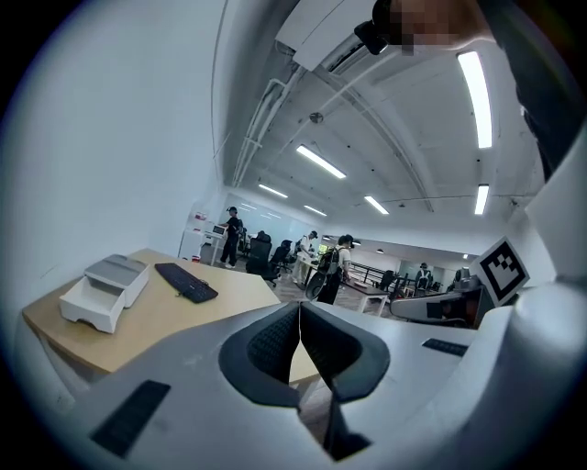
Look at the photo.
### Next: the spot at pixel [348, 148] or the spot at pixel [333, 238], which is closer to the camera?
the spot at pixel [348, 148]

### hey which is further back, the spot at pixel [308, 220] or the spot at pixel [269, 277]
the spot at pixel [308, 220]

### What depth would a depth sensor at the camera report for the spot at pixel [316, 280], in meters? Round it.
~2.0m

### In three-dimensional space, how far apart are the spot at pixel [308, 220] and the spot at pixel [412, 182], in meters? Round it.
~3.8m

